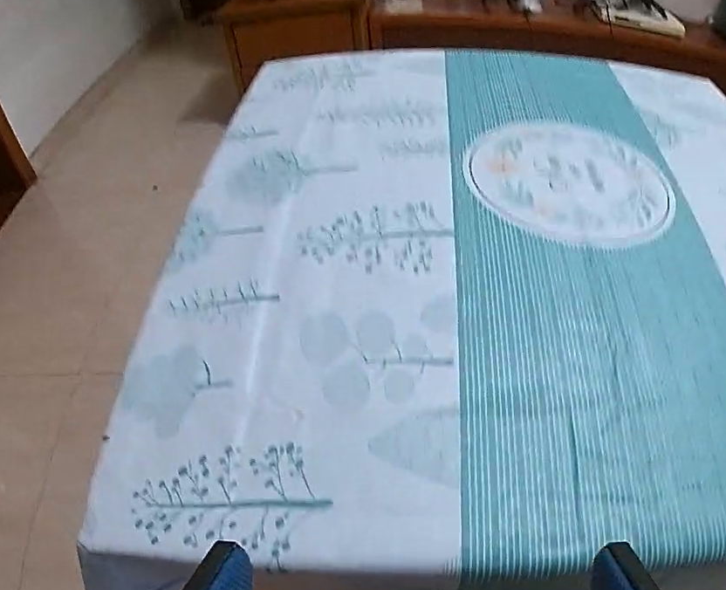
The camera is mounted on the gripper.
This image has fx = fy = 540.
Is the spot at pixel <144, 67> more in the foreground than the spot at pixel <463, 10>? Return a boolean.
false
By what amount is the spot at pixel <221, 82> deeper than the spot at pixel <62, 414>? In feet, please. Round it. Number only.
4
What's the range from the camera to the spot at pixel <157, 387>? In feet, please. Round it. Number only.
1
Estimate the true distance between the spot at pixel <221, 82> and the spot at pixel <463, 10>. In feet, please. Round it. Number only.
4
